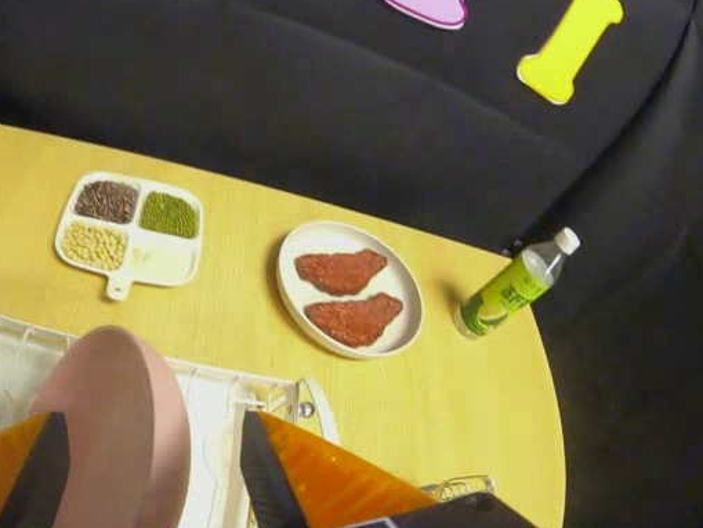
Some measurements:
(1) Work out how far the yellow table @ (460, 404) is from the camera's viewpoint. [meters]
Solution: 0.547 m, roughly.
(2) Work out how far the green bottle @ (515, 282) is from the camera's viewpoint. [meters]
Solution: 0.567 m, roughly.
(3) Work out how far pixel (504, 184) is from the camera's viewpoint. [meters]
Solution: 0.886 m, roughly.
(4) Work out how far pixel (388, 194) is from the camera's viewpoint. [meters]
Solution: 0.816 m, roughly.
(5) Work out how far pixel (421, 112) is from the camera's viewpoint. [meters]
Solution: 0.678 m, roughly.
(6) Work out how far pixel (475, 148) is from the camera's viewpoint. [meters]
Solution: 0.776 m, roughly.
